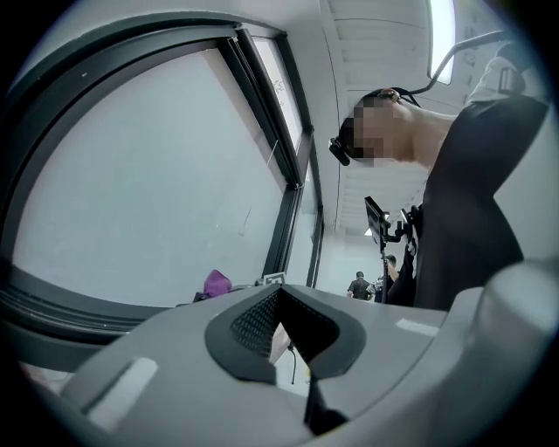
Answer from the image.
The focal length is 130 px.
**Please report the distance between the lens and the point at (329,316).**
60 millimeters

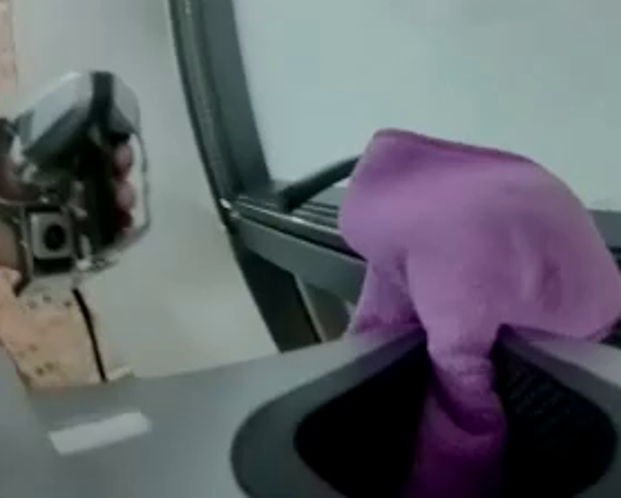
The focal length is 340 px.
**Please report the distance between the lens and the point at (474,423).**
94 millimeters

